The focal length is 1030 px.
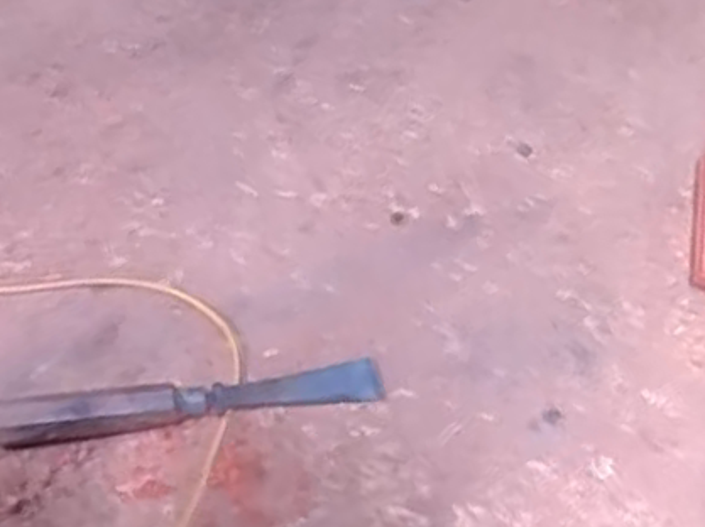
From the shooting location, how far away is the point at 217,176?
94.4 centimetres

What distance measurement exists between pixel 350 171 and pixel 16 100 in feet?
1.116

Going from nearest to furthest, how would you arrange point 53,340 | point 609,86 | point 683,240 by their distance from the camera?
point 53,340
point 683,240
point 609,86

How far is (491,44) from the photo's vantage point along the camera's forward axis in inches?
43.02

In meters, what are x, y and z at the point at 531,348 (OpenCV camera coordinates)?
(0.141, 0.067, 0.814)

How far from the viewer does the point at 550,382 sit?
2.594 ft

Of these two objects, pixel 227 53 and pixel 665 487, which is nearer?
pixel 665 487

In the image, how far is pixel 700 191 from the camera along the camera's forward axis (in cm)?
91.7

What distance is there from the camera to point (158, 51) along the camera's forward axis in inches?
42.01

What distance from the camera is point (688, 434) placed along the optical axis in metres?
0.758

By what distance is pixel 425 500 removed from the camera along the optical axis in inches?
28.28

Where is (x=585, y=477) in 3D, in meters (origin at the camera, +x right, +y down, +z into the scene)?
(0.165, 0.151, 0.735)

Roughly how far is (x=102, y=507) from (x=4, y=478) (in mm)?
77

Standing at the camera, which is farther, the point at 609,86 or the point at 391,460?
the point at 609,86

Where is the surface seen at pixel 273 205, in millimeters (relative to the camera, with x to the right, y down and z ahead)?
(-71, -52, 922)

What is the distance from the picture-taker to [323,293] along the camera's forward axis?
2.771 ft

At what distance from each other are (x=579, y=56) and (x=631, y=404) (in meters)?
0.440

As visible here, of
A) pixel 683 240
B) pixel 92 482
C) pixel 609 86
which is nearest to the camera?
pixel 92 482

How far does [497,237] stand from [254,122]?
0.271 m

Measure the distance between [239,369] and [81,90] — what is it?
1.264ft

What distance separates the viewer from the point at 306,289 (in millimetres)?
848

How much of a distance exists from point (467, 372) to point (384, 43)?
1.426 feet
